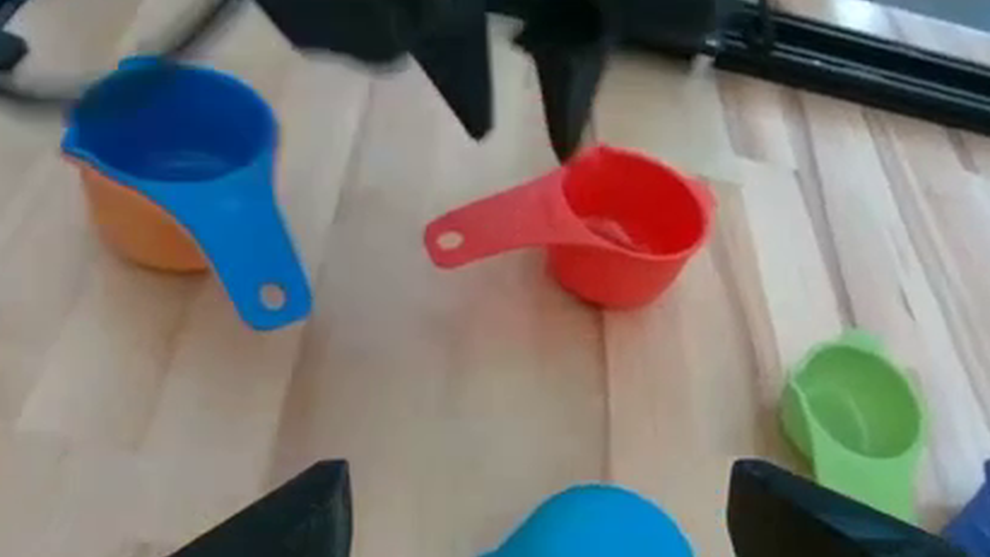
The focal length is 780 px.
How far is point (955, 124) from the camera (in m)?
0.59
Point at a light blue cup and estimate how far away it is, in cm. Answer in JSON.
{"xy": [172, 124], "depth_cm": 35.0}
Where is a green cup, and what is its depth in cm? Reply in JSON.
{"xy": [851, 408], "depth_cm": 36.2}
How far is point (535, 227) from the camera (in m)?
0.35
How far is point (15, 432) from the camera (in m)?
0.28
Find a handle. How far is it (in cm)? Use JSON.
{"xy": [519, 218], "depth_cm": 35.2}
